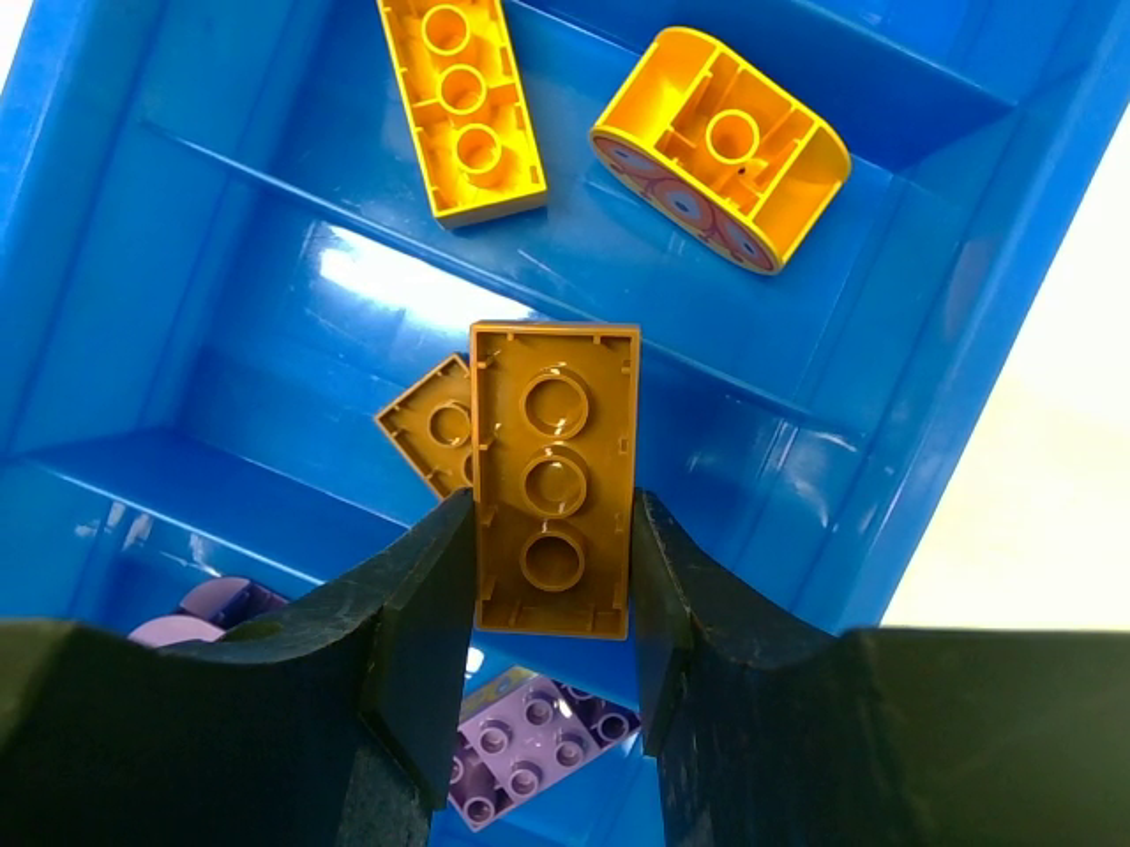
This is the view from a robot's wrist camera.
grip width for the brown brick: 3.1 cm.
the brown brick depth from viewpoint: 13.1 cm.
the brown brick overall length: 6.1 cm.
